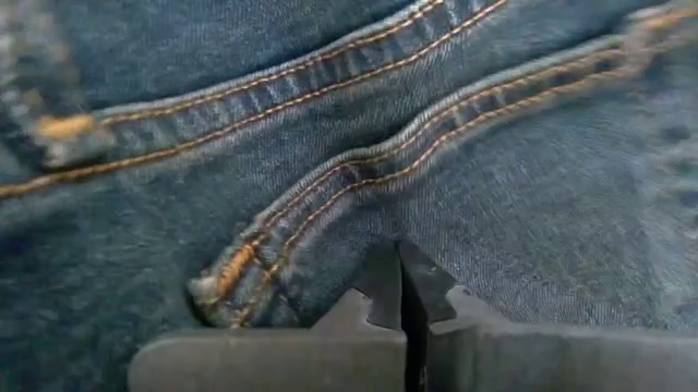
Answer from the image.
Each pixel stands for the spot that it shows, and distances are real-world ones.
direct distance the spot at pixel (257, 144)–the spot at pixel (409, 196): 54 millimetres
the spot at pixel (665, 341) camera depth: 36 millimetres
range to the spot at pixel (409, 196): 124 millimetres
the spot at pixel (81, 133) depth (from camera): 106 millimetres
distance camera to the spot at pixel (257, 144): 114 millimetres
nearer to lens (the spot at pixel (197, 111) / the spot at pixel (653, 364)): the spot at pixel (653, 364)
